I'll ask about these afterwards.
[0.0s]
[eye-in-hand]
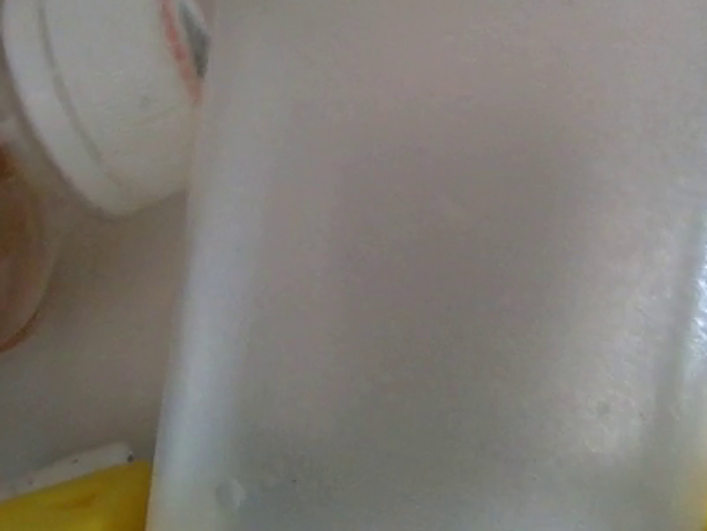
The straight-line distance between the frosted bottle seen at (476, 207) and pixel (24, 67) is 5.2 cm.
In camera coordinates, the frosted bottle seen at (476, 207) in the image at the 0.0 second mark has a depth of 6.5 cm.
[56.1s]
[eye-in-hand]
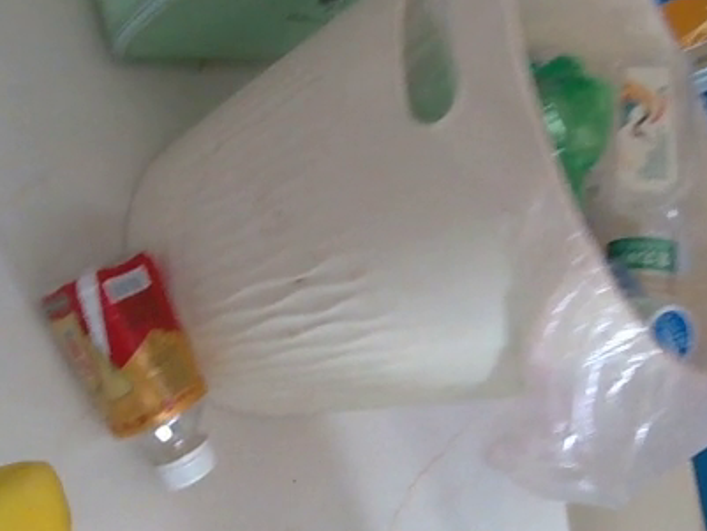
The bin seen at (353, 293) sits 32.1 cm from the camera.
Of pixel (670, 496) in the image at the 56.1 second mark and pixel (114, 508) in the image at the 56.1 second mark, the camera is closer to pixel (114, 508) in the image at the 56.1 second mark.
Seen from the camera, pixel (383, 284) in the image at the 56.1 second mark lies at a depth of 30.8 cm.
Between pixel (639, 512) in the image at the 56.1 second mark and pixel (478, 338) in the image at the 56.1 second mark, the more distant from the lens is pixel (639, 512) in the image at the 56.1 second mark.
